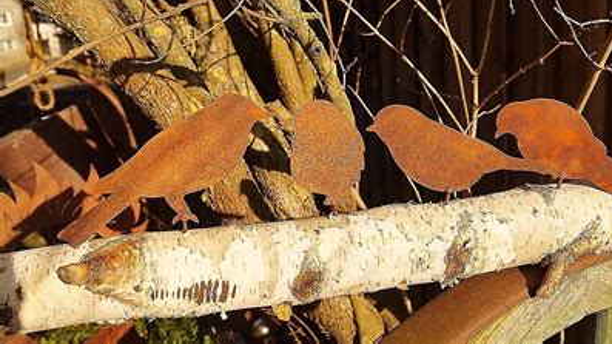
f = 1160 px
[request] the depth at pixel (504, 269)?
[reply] approx. 85.4 centimeters
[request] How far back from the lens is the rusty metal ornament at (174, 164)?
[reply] approx. 75.9 centimeters
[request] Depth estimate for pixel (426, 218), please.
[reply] approx. 81.2 centimeters
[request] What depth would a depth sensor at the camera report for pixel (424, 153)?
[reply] approx. 80.0 centimeters
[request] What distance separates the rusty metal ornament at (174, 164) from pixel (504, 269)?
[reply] approx. 25.7 centimeters
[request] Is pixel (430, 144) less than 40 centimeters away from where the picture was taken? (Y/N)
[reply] N
